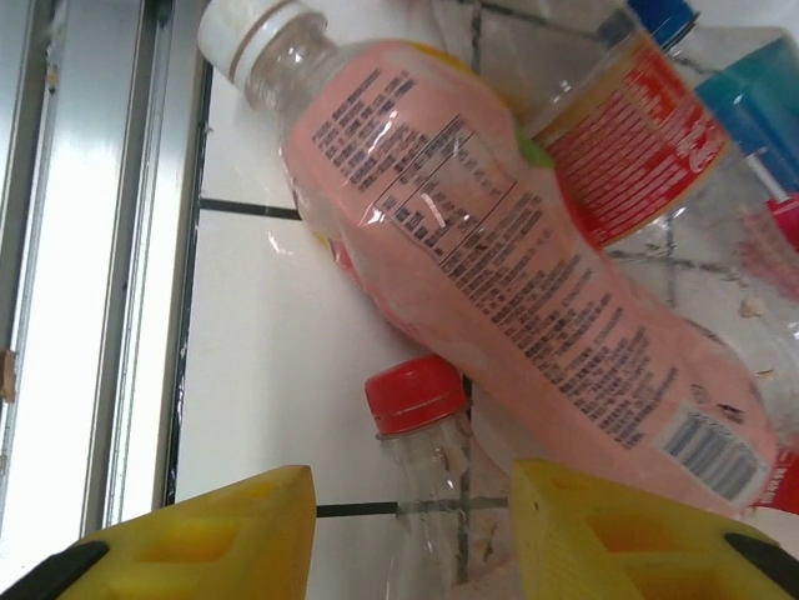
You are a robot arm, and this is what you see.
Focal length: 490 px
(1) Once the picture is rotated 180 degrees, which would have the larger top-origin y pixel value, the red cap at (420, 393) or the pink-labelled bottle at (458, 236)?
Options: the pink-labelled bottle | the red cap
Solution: the pink-labelled bottle
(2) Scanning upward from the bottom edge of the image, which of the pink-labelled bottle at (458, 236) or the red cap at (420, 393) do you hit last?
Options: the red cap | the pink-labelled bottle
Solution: the pink-labelled bottle
